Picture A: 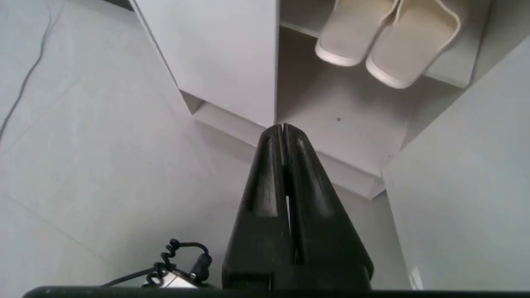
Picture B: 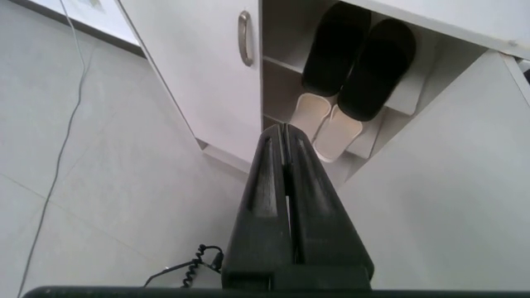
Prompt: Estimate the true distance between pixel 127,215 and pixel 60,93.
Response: 72.4 centimeters.

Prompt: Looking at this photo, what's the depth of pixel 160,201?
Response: 110.6 centimeters.

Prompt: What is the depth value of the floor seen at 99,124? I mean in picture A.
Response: 88.4 centimeters.

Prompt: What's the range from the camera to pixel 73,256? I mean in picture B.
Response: 106.6 centimeters.

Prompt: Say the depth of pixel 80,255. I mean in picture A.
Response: 75.7 centimeters.

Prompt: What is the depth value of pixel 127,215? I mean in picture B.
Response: 110.2 centimeters.

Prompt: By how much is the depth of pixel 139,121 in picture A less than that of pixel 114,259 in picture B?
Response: 18.2 centimeters.

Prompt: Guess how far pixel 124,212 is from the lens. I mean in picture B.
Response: 110.5 centimeters.

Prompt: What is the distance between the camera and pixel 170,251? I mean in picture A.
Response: 72.2 centimeters.

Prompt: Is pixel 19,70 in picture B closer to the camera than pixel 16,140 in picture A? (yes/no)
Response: No.

